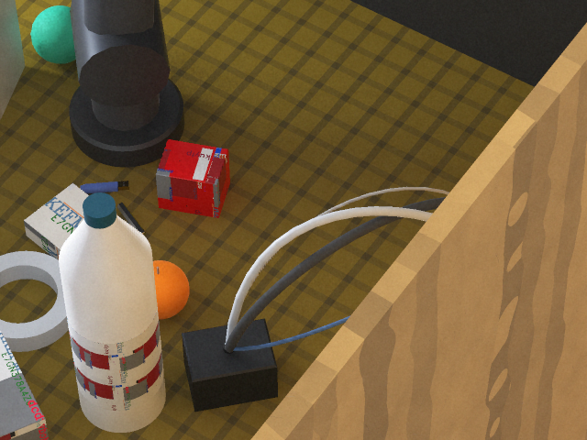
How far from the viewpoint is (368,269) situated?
2.36 m

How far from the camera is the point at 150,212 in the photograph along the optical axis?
7.916 ft

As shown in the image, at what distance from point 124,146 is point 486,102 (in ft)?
1.36

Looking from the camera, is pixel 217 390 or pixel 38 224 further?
pixel 38 224

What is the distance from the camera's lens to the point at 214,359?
2.22 metres

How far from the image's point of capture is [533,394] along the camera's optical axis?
2.12m

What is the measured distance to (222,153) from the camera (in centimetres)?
238.7

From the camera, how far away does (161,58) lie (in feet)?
7.66

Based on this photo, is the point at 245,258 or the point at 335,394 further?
the point at 245,258

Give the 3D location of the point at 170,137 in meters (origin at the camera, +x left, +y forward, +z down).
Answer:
(0.136, 2.445, -0.092)

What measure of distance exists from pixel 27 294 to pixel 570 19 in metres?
0.66

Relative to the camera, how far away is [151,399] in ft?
7.26

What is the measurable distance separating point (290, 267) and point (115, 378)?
0.940 feet

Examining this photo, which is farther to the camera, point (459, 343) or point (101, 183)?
point (101, 183)

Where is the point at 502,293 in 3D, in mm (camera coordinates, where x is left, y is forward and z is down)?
(-176, 1863, 62)

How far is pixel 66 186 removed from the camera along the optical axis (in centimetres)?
243.7

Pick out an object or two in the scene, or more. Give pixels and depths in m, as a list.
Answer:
- bottle (113, 319): 2.084 m
- plug (105, 187): 2.423 m

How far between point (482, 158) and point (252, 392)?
0.61 meters
